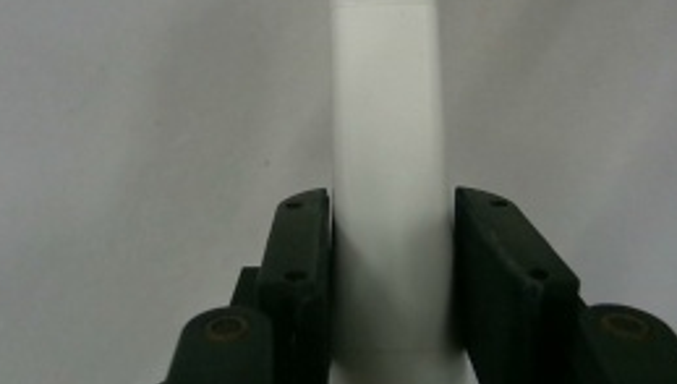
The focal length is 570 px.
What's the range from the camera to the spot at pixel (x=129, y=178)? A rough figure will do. Roughly 15 cm.
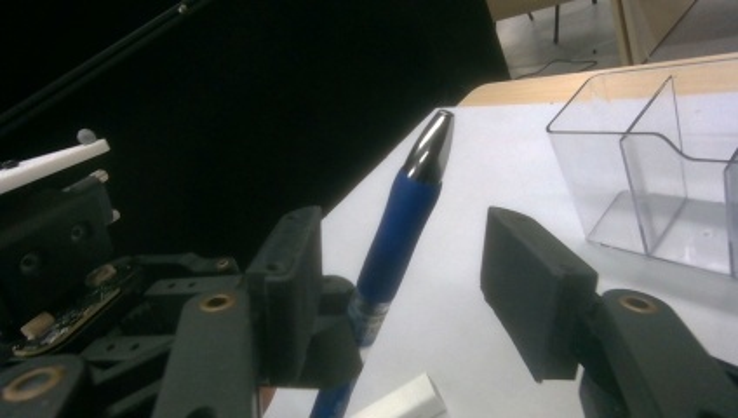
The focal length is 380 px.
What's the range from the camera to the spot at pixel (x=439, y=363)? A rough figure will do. Roughly 27 cm.
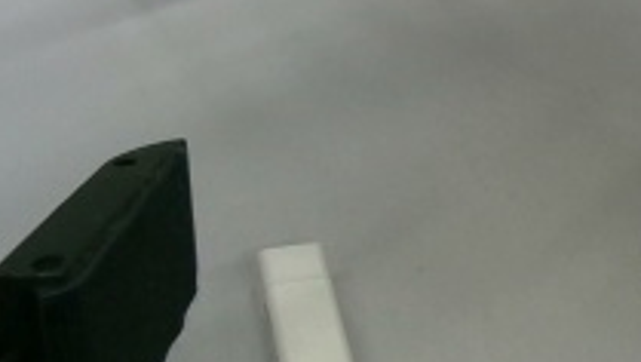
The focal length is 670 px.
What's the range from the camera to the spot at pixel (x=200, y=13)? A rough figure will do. Roughly 27 cm.
